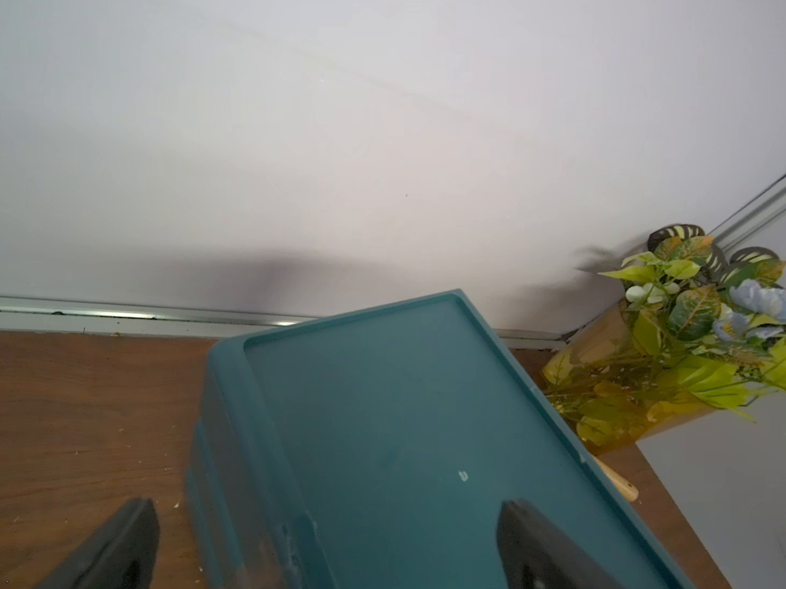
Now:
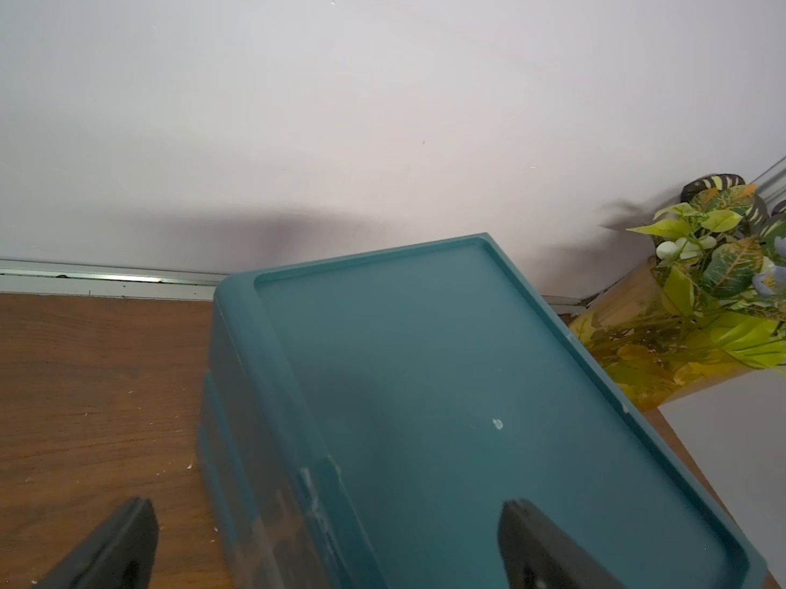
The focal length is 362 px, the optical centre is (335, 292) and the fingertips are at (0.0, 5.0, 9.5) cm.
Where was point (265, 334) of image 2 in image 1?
[251, 394]
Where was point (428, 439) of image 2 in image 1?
[399, 493]
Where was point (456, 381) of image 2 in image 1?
[426, 436]
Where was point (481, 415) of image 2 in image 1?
[448, 468]
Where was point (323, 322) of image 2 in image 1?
[305, 382]
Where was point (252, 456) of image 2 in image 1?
[237, 506]
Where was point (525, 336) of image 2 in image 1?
[491, 389]
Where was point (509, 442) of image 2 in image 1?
[473, 494]
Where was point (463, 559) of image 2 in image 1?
out of view
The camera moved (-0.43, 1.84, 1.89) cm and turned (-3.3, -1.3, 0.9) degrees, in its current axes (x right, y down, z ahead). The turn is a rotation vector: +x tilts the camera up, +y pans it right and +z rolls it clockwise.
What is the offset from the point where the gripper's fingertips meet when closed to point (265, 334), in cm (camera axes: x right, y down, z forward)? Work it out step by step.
Same point in image 1: (251, 394)
Lens distortion: small, but non-square pixels can throw off triangulation
Estimated depth ≈ 14.6 cm
Right of the camera = (x − centre x) × depth ÷ focal length = (265 − 335) × 14.6 ÷ 362 = -2.8 cm
Down from the camera = (y − centre y) × depth ÷ focal length = (334 − 292) × 14.6 ÷ 362 = 1.7 cm
Offset = (right, down, depth) − fingertips = (-2.8, 1.7, 14.6) − (0.0, 5.0, 9.5) = (-2.8, -3.3, 5.1) cm
Is that point where the fingertips would close? no
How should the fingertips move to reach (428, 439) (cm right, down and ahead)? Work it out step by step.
Same point in image 1: (399, 493)
Lens distortion: small, but non-square pixels can throw off triangulation
Estimated depth ≈ 14.5 cm
Right of the camera ≈ 3.7 cm
Down from the camera ≈ 5.5 cm
Offset = (right, down, depth) − fingertips = (3.7, 5.5, 14.5) − (0.0, 5.0, 9.5) = (3.7, 0.5, 5.0) cm
Is that point where the fingertips would close? no
